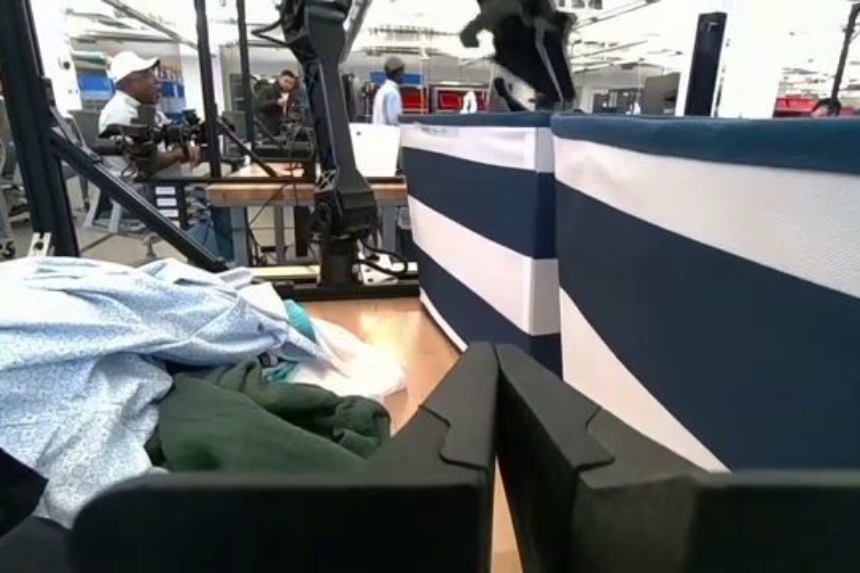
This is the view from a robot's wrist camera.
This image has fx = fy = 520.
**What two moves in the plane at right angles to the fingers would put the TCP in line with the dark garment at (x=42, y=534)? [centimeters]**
Move 18.6 centimetres left and 12.4 centimetres down to align with the dark garment at (x=42, y=534).

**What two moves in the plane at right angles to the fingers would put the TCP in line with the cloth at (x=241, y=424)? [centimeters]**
Move 14.0 centimetres left and 14.2 centimetres down to align with the cloth at (x=241, y=424).

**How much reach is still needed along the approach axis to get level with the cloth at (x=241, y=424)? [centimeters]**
18.1 centimetres forward.

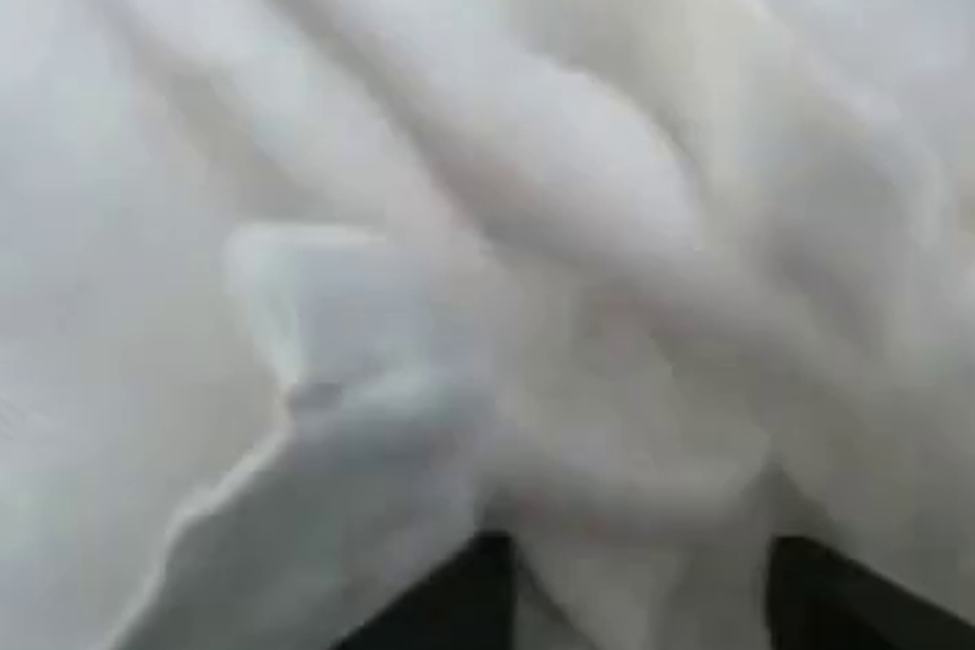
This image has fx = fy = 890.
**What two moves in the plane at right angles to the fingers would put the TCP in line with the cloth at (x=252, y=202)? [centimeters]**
Move 4.7 centimetres left and 4.5 centimetres up to align with the cloth.

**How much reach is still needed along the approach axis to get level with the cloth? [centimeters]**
1.2 centimetres forward.

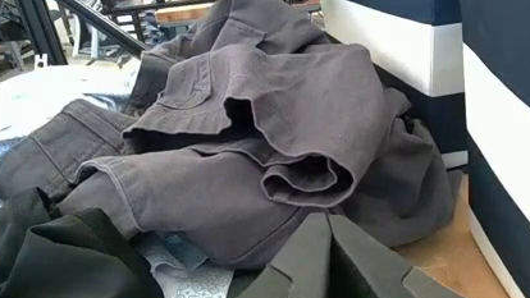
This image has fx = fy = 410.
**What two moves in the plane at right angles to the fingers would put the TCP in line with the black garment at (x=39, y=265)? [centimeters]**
Move 14.1 centimetres left and 6.7 centimetres down to align with the black garment at (x=39, y=265).

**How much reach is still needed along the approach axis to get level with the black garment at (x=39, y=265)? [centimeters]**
8.8 centimetres forward.

